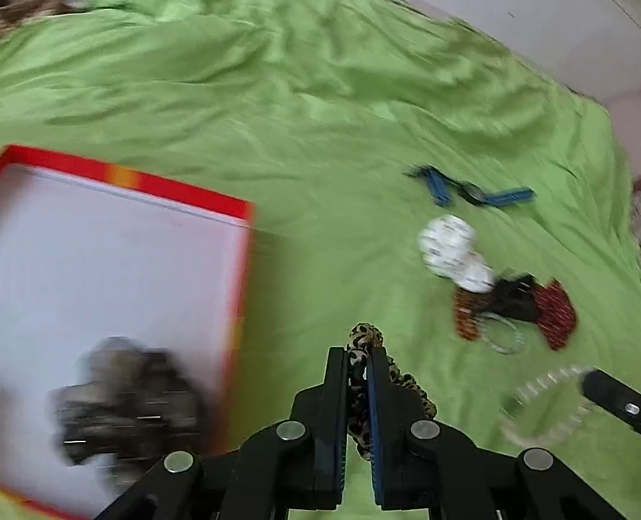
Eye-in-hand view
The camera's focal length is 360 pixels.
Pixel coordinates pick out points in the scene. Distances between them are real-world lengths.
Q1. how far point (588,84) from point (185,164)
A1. About 1.001 m, straight-line.

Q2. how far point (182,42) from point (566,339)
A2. About 0.627 m, straight-line.

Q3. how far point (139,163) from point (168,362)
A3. About 0.226 m, straight-line.

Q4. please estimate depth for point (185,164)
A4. Somewhere near 0.343 m.

